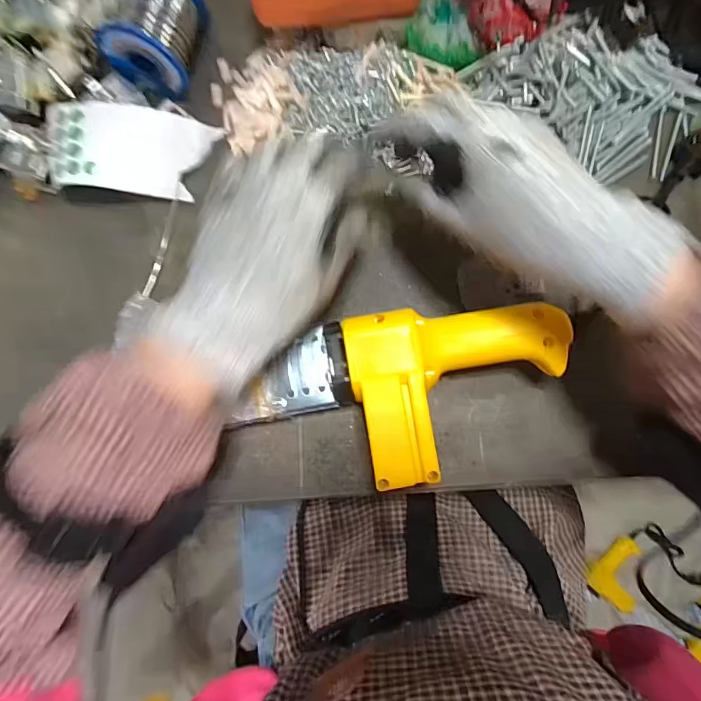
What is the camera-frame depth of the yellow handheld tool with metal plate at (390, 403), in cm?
31.3
